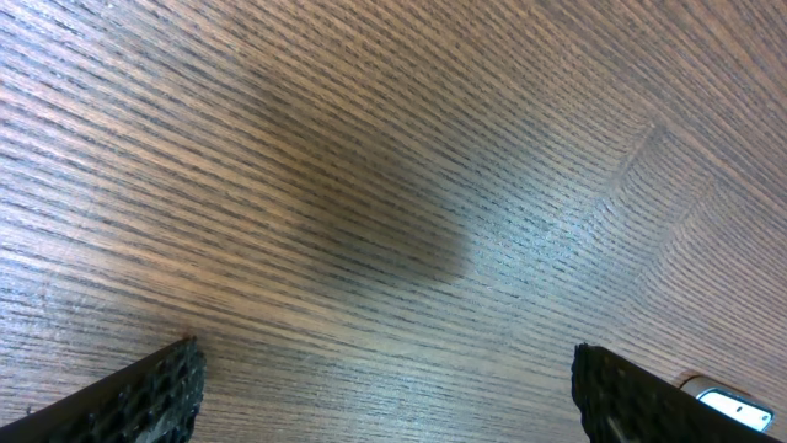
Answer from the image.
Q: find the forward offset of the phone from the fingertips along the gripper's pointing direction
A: 53mm
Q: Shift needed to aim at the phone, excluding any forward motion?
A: Right: 148mm; down: 75mm
